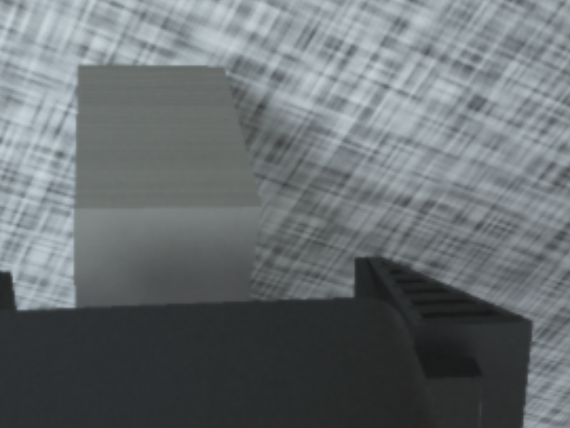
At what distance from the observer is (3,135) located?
21.8 cm

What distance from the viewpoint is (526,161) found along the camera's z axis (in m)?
0.261

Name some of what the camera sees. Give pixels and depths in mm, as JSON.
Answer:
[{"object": "block", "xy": [161, 188], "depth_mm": 174}]

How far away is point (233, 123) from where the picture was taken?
19.7cm

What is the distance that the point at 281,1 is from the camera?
0.684ft

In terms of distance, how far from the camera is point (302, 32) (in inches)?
8.50

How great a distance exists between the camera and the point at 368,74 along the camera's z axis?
0.229 m

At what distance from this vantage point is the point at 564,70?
0.791 feet
